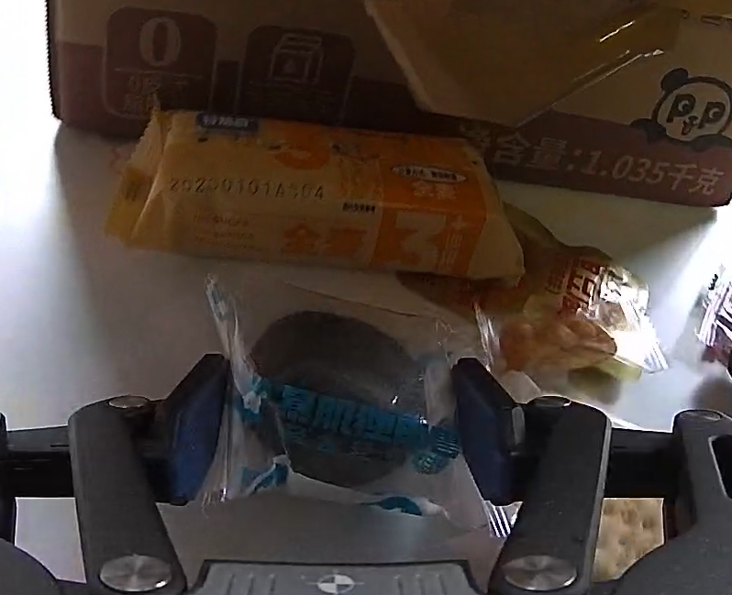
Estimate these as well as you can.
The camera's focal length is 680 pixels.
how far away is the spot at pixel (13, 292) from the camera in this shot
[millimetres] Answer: 178 millimetres
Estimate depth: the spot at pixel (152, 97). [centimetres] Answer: 21.5 centimetres
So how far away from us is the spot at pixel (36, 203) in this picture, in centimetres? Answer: 20.0 centimetres
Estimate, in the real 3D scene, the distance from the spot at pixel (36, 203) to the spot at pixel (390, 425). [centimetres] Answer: 14.0 centimetres
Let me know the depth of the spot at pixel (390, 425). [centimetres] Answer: 13.3 centimetres
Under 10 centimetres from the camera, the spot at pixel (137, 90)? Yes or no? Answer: no
